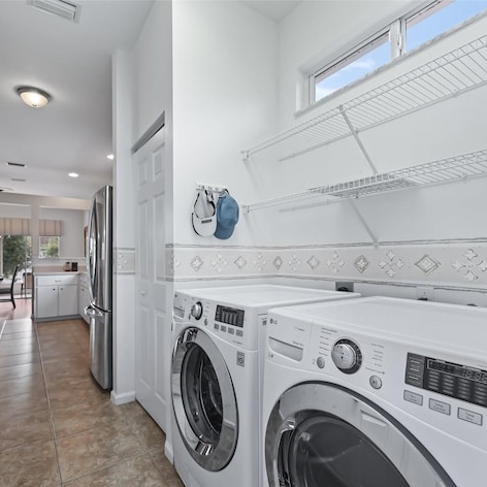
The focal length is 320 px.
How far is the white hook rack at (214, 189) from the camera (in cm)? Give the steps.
Edges: (196, 186), (229, 191)
Physical span ~ 19.9 cm
Span in pixels = sqrt((229 - 196)**2 + (191 - 186)**2) = 33 px
Depth = focal length * physical span / span in pixels = 320 * 19.9 / 33 = 193.0 cm
